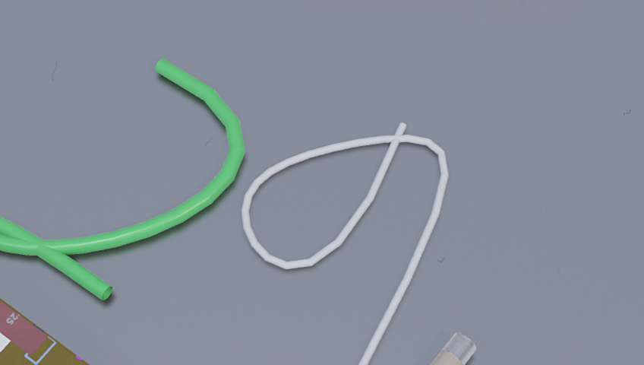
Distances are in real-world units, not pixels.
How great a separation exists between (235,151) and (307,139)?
3.3cm

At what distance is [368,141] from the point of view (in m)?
0.56

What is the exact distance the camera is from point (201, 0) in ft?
1.99

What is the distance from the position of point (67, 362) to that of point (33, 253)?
6.6cm

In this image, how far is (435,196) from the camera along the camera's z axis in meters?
0.55

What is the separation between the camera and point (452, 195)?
21.82 inches

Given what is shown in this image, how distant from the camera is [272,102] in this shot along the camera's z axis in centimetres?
57.9

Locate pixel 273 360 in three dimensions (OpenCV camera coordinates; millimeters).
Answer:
(-20, 71, 519)

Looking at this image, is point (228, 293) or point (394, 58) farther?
point (394, 58)

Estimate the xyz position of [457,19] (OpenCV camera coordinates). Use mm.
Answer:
(63, -75, 600)

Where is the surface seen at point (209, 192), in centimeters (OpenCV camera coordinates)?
(-4.7, 0.4, 54.9)

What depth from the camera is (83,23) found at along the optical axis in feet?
1.98

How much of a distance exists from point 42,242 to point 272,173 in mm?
101

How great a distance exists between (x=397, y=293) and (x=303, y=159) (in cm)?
7.5

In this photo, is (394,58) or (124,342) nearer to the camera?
(124,342)

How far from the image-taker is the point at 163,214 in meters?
0.55

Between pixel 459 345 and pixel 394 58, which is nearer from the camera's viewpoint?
pixel 459 345

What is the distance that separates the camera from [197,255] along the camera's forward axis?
21.36 inches

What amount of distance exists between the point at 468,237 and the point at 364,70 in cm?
9.5

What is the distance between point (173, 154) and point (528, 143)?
155 millimetres

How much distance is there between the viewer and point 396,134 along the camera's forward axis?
566mm
